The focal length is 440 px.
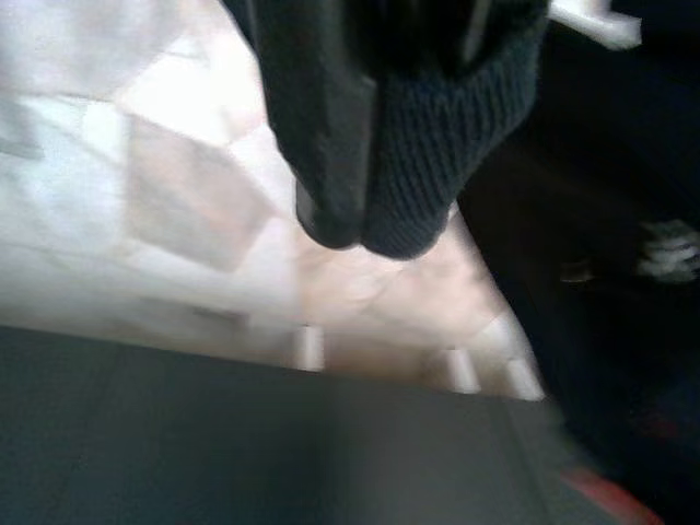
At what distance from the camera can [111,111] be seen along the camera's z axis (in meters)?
0.856

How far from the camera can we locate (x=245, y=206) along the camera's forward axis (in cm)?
98.2

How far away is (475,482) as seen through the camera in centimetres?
81.4

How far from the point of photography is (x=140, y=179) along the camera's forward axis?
957 millimetres

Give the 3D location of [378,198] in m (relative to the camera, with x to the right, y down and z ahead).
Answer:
(0.004, -0.008, 0.064)

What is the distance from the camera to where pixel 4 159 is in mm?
945

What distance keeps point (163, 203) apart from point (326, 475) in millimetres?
664

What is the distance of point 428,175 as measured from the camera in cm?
5.9

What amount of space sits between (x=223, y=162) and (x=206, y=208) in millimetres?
127

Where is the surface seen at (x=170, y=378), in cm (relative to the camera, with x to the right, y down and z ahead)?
(-34.5, 23.7, 84.0)

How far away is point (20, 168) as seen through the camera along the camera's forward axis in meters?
0.961

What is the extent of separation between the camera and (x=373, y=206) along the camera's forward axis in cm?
6.6

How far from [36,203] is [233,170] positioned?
485mm

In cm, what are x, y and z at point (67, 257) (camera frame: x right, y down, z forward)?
(-64.4, 0.7, 99.9)

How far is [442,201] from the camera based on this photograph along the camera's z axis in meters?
0.063

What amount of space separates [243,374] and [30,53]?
0.697 metres

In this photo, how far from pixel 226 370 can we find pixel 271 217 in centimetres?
34.7

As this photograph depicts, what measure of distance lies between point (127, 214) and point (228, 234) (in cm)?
24.7
